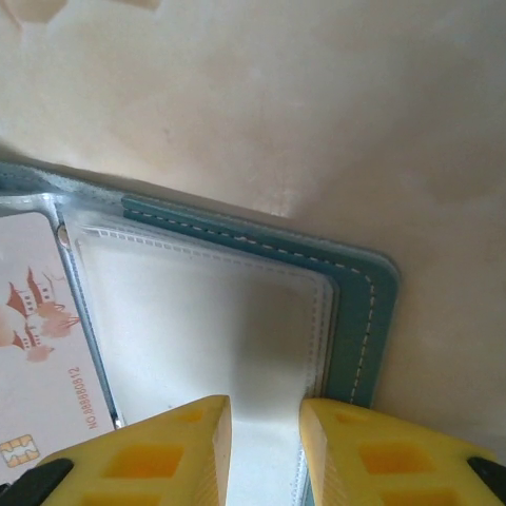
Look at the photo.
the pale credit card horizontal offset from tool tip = 6.7 cm to the left
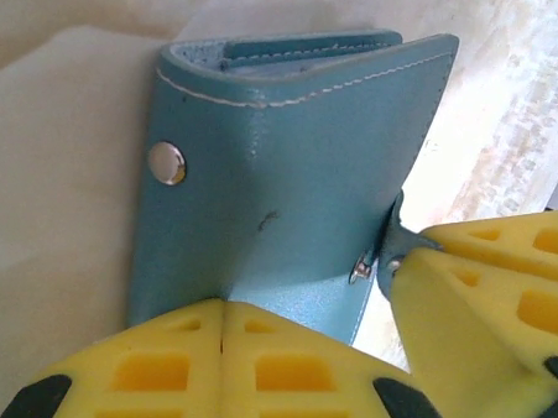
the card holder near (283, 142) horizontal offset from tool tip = 0.9 cm to the right
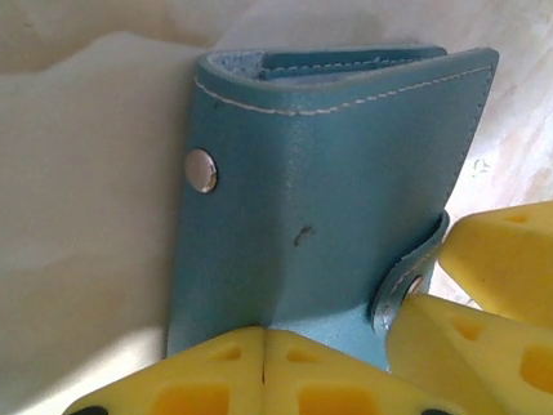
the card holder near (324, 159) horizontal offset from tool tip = 0.9 cm to the right
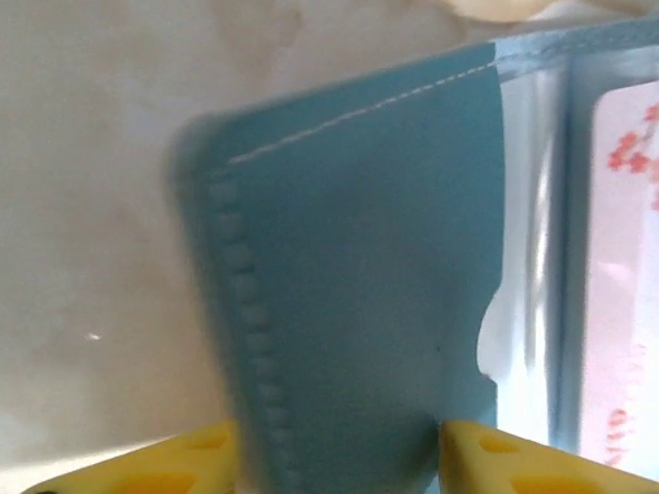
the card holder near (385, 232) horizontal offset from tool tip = 0.5 cm to the right
